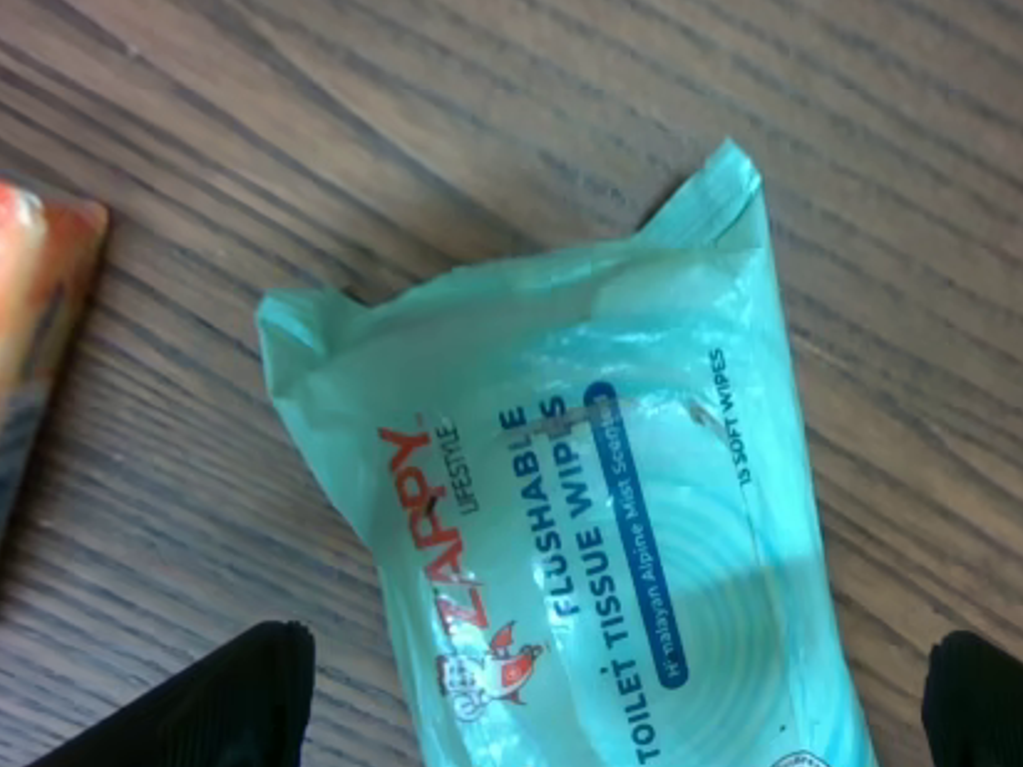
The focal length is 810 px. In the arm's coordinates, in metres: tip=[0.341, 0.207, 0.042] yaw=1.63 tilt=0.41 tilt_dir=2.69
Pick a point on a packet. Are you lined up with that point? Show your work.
Packet: pixel (540, 413)
Going straight down, the gripper lands at: (589, 598)
Gap right in the image ≈ -0.006 m
Gap up in the image ≈ 0.027 m
Image right, in the arm's axes = (cos(yaw), sin(yaw)) = (cos(1.63), sin(1.63)) = (-0.059, 0.998)
Image up, in the arm's axes = (-sin(yaw), cos(yaw)) = (-0.998, -0.059)
Move = gap right × image right + gap up × image up = -0.006 × (-0.059, 0.998) + 0.027 × (-0.998, -0.059) = (-0.027, -0.008) m
Goal = tip + move = (0.341, 0.207) + (-0.027, -0.008) = (0.314, 0.199) m
Distance to move = √((-0.027)² + (-0.008)²) = 0.028 m
Lined up (within 0.02 m)? 0.028 ≥ 0.02, so no
